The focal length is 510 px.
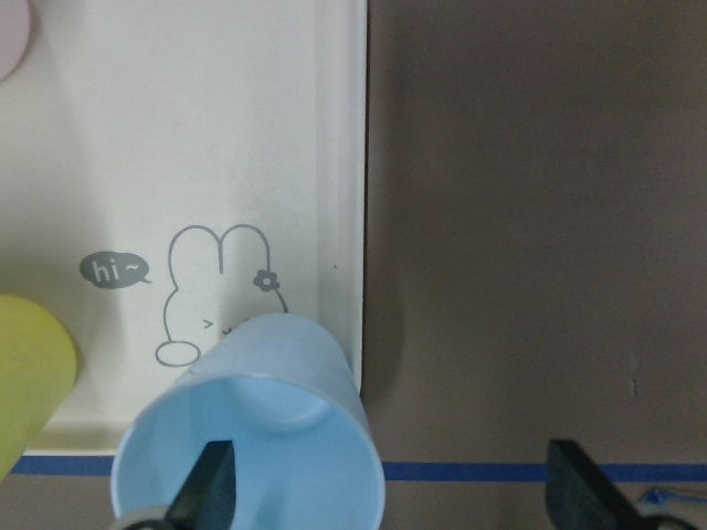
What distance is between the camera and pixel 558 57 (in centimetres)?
20.0

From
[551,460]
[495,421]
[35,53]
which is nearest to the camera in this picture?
[551,460]

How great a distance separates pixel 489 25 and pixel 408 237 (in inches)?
3.45

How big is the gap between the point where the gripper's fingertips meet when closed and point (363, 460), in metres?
0.013

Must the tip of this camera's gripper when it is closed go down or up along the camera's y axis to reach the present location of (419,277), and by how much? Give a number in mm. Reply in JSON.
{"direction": "up", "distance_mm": 53}

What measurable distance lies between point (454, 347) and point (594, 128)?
108 mm

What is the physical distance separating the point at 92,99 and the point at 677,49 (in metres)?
0.229

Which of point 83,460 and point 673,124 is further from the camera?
point 83,460

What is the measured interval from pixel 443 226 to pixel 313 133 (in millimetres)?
66

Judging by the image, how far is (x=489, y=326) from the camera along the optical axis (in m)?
0.226

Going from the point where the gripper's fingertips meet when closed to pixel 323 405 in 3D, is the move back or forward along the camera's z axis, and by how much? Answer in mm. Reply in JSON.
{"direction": "forward", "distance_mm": 70}

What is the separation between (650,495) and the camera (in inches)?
9.80

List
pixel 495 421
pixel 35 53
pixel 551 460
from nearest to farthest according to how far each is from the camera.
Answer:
pixel 551 460, pixel 35 53, pixel 495 421

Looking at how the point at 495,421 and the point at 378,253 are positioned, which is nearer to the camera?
the point at 378,253

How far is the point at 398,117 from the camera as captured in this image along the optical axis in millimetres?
204

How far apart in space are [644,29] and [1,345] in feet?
0.864

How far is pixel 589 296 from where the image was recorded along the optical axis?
0.734 ft

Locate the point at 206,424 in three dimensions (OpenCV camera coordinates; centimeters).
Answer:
(-5.9, 6.1, 20.0)

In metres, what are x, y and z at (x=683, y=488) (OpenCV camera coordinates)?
(0.160, 0.108, 0.249)

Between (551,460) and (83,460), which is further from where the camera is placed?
(83,460)

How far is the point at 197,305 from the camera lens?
21.9 centimetres

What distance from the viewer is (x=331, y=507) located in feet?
0.579

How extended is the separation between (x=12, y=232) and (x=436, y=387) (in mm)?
192

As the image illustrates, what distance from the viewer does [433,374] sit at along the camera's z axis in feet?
0.758

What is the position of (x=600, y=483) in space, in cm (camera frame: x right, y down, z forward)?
(5.7, 5.1, 12.0)

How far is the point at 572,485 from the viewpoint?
0.424ft

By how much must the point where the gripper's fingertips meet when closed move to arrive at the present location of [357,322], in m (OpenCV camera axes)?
(-0.012, -0.034, 0.058)
